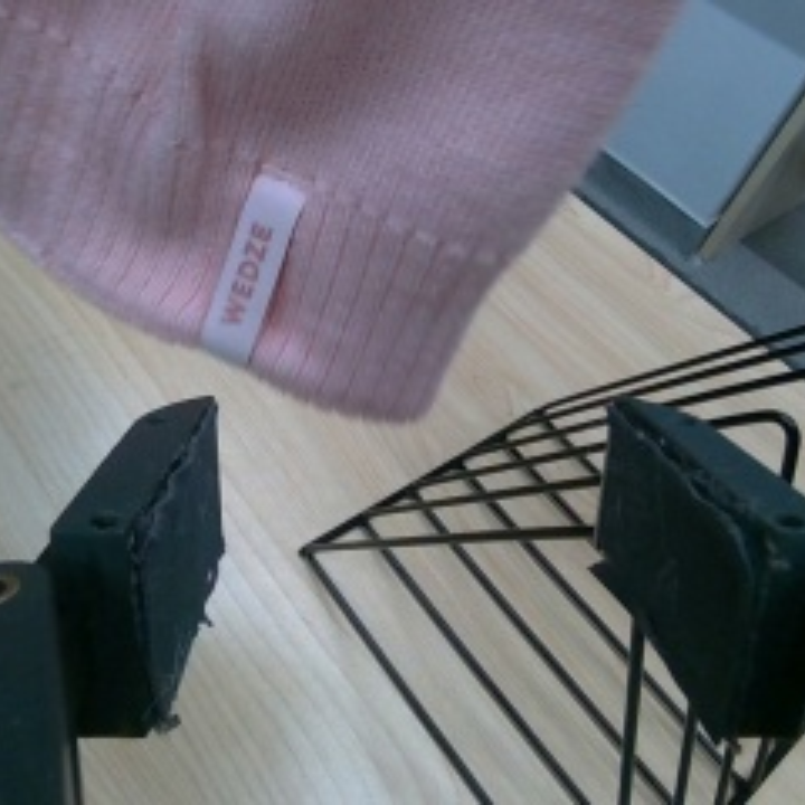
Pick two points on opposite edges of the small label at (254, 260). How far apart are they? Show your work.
Actual size ≈ 3.1 cm
Edge pixels: (221, 357), (281, 183)
Apparent size = √((281 - 221)² + (357 - 183)²) = 184 px
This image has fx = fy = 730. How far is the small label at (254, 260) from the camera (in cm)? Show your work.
Distance from the camera = focal length · actual size / apparent size = 730 · 3.1 / 184 = 12.3 cm
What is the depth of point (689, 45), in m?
1.296
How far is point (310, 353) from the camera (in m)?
0.121
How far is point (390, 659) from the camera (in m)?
0.313
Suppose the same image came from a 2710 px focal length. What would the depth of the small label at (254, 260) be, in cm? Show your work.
Distance from the camera = focal length · actual size / apparent size = 2710 · 3.1 / 184 = 45.7 cm
